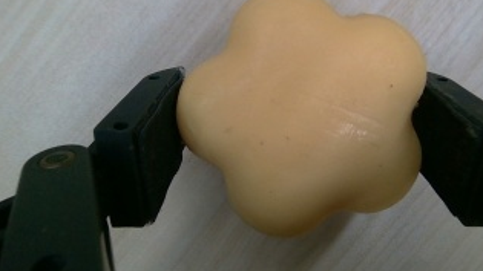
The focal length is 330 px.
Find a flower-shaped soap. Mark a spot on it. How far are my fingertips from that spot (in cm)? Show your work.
Where the fingertips would meet: pixel (302, 97), depth ≈ 11.2 cm
Flower-shaped soap: pixel (296, 103), depth ≈ 7.8 cm
Ahead = object depth - fingertip depth = 7.8 - 11.2 = -3.4 cm
Right of the fingertips ≈ -0.4 cm
Down from the fingertips ≈ 0.1 cm
Straight-line distance = √(ahead² + right² + down²) = √((-3.4)² + (-0.4)² + 0.1²) = 3.4 cm
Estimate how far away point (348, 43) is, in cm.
8.0
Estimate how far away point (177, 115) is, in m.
0.086
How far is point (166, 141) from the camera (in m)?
0.081
